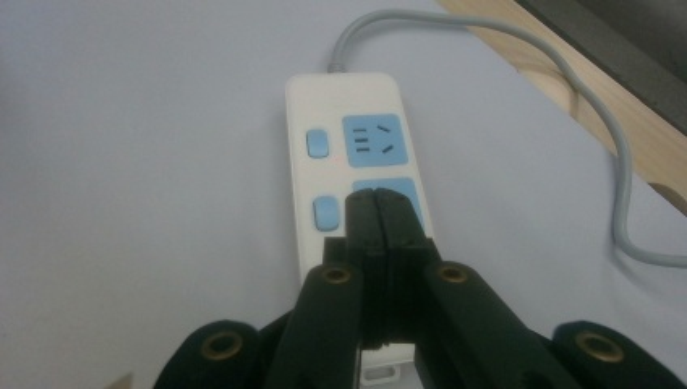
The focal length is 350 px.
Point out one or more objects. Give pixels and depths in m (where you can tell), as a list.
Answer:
- strip (324, 98): 0.211 m
- grey cable (566, 70)

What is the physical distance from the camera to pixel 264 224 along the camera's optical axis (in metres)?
0.206

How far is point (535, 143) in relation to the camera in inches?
10.02

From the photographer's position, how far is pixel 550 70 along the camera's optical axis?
311mm

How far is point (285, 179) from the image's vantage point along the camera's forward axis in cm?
21.9

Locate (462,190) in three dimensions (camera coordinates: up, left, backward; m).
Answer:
(0.003, -0.079, -0.232)

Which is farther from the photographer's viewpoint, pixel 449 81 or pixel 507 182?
pixel 449 81

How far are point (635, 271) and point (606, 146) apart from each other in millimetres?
94

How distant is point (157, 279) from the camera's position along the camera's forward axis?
0.614 ft

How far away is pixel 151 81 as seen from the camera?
235 mm

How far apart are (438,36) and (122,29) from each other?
0.782 ft

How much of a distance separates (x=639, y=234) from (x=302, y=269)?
22.9cm

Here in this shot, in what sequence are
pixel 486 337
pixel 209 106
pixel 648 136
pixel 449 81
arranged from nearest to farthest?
1. pixel 486 337
2. pixel 209 106
3. pixel 449 81
4. pixel 648 136

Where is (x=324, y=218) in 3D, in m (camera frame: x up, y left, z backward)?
(-0.012, 0.009, -0.179)

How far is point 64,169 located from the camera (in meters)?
0.204

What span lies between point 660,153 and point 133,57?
0.418 m

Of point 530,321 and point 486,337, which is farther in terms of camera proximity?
point 530,321

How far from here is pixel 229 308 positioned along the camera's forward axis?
18.6 cm
